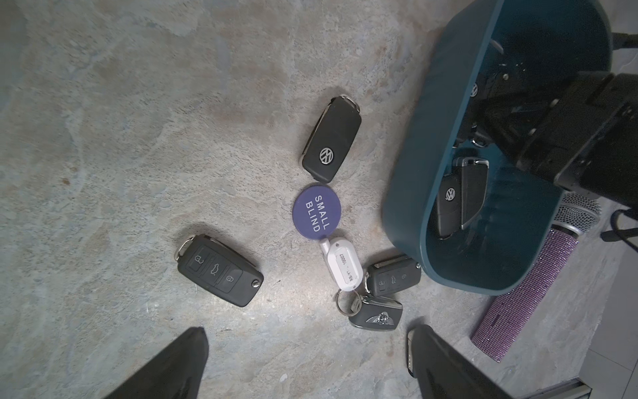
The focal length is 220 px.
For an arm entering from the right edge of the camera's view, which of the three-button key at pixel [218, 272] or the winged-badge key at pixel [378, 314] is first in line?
the winged-badge key
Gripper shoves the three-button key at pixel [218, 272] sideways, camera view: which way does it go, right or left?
left
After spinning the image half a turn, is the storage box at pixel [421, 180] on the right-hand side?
no
